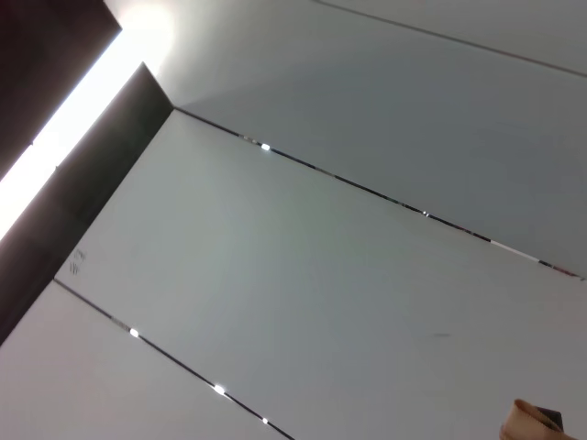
Input: Which is at a greater distance from the camera, point (96, 135) or point (203, 229)?
Output: Point (96, 135) is the farther one.
Input: Determine whether point (27, 188) is positioned at a distance of less than 120 centimeters from the camera.
Output: No.
Input: Estimate the camera's range to point (80, 349). Use cm. Round it.
Output: Maybe 96 centimeters.
Input: How much distance separates the camera from point (192, 355) (cm)? Round it.
Output: Approximately 91 centimeters.
Input: Of point (35, 83) and point (69, 358), which is a longer way from the camera?
Output: Probably point (35, 83).
